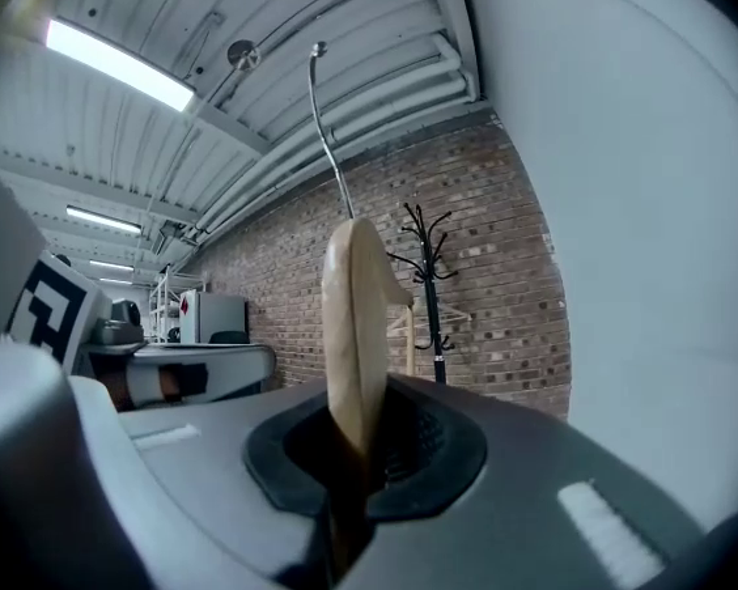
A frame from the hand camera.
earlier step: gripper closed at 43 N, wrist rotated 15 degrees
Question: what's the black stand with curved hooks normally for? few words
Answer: hanging coats and hats

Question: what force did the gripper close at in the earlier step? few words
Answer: 43 N

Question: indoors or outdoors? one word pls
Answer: Indoors

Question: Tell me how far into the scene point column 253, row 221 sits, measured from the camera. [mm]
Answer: 1971 millimetres

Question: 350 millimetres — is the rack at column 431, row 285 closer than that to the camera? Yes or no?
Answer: no

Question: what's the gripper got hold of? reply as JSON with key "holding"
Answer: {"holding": "wooden clothes hanger"}

